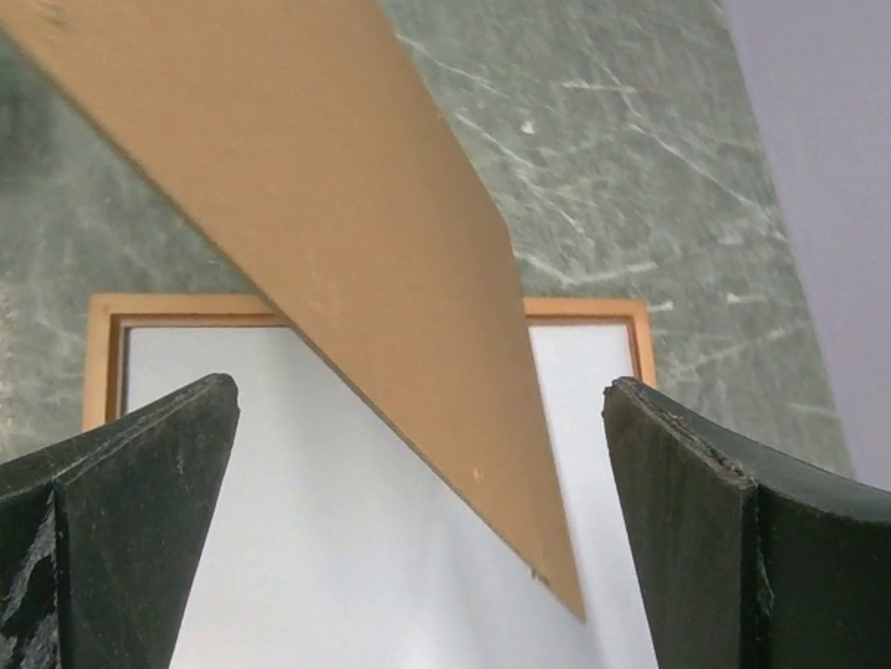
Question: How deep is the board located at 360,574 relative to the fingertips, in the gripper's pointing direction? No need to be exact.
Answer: 7 centimeters

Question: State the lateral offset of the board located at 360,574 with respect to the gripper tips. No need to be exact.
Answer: 5 centimeters left

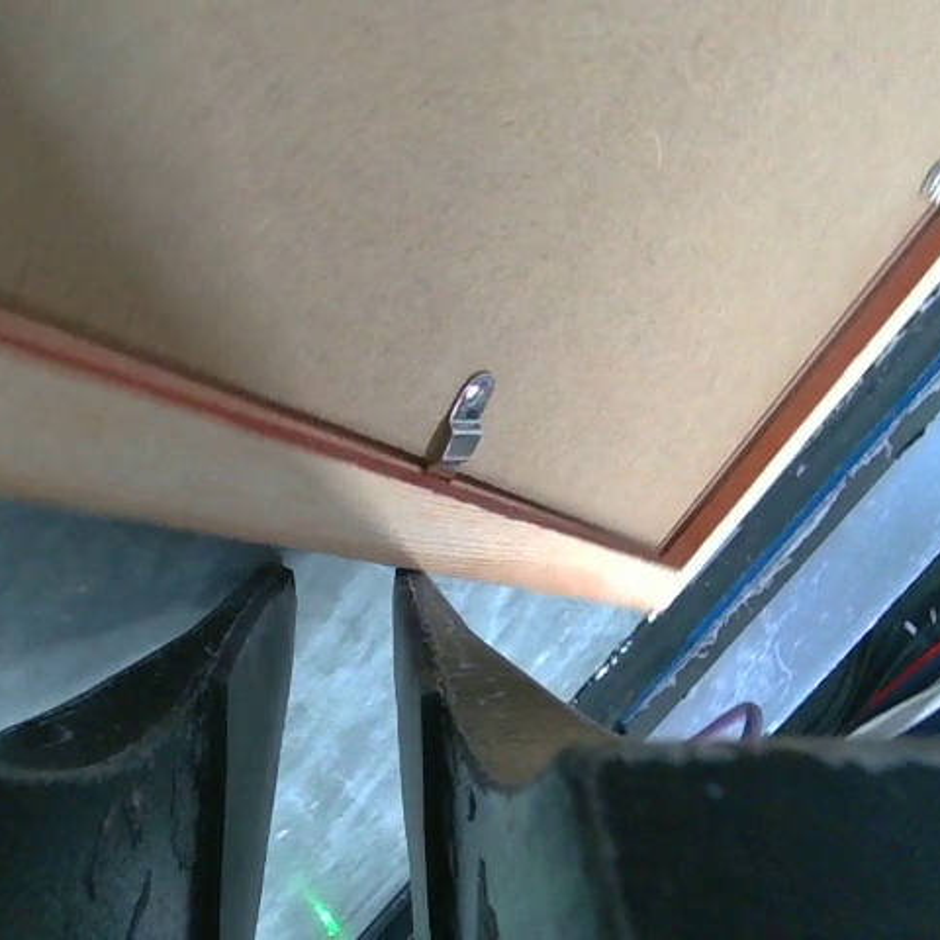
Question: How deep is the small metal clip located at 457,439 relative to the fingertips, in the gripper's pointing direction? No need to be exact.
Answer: 2 centimeters

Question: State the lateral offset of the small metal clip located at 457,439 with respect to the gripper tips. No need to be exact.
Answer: 2 centimeters right

